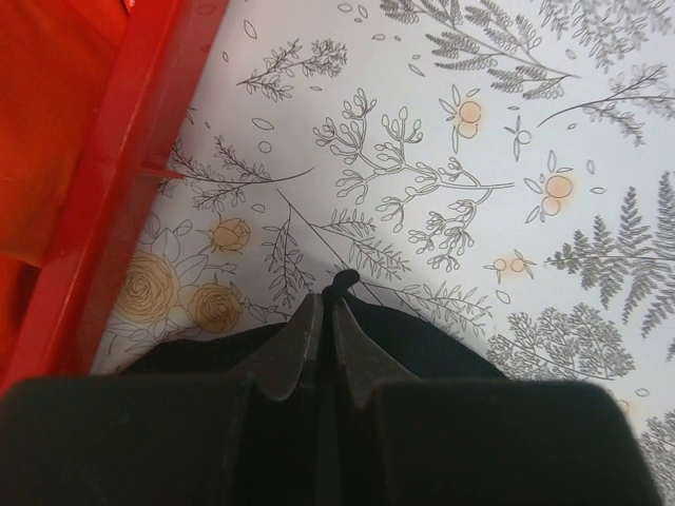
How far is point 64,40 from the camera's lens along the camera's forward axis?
0.456ft

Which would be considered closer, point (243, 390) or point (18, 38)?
point (243, 390)

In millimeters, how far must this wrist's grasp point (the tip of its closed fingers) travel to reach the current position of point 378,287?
69

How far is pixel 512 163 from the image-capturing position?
0.203 metres

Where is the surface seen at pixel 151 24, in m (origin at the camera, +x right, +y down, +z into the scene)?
(-0.055, -0.072, 0.127)

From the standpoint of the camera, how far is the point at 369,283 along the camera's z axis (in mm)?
212

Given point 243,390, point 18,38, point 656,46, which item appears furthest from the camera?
point 656,46

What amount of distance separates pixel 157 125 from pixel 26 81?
0.178ft

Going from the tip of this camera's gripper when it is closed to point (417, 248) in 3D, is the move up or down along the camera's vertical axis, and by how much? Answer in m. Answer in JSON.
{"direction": "up", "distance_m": 0.022}

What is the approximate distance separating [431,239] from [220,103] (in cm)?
12.5

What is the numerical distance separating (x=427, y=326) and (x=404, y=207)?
0.062 metres

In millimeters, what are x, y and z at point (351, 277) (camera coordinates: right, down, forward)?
(11, 11, 211)

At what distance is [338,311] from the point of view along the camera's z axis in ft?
0.417

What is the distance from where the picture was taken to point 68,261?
136mm

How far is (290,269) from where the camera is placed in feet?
0.699

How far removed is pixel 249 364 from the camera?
8.6cm

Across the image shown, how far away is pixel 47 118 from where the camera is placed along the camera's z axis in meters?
0.122

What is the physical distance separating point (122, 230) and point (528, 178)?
193 millimetres

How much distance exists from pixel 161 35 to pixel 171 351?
0.154 metres

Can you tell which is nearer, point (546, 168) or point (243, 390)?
point (243, 390)

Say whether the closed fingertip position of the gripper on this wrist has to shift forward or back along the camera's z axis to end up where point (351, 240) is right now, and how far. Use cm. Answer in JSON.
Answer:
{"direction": "forward", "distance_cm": 6.1}

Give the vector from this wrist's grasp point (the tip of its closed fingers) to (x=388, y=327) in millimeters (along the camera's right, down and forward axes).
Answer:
(31, 18, 60)

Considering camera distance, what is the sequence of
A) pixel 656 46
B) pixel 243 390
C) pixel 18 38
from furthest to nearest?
pixel 656 46 > pixel 18 38 > pixel 243 390

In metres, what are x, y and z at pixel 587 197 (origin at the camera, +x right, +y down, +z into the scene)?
(0.128, -0.029, 0.203)

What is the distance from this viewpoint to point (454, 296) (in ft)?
0.695
